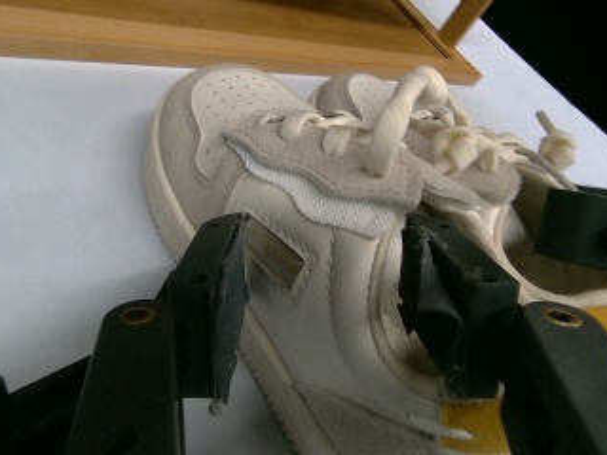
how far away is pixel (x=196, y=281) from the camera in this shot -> 0.072 meters.
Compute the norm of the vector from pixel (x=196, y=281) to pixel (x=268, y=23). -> 0.229 meters.
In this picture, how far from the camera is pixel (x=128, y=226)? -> 0.140 meters.
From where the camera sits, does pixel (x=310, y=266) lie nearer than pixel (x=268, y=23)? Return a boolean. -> True
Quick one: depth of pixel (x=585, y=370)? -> 0.056 meters.
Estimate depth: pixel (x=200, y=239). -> 0.087 meters.
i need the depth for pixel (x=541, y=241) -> 0.142 meters.
